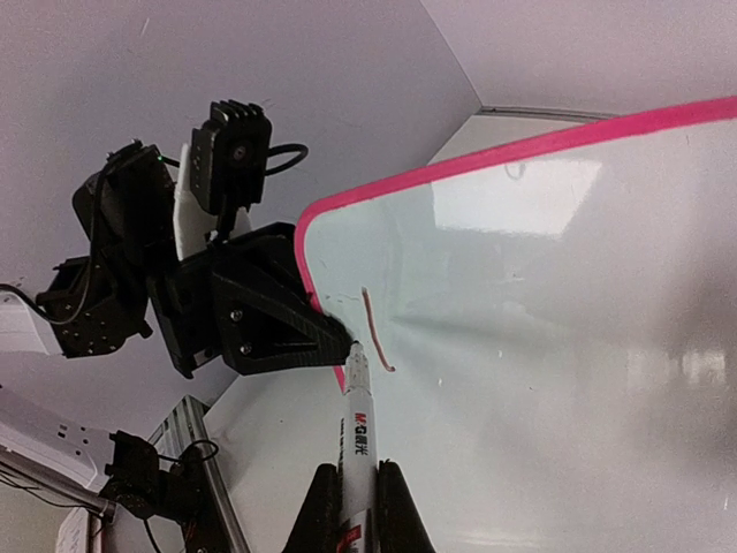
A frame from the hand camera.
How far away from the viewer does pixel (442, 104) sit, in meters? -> ~0.654 meters
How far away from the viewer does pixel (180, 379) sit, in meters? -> ~0.589 meters
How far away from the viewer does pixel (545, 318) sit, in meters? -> ~0.114 meters
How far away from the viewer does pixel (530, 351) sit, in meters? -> ~0.122 meters
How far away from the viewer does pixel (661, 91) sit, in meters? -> ~0.370 meters
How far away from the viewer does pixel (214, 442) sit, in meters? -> ~0.531 meters
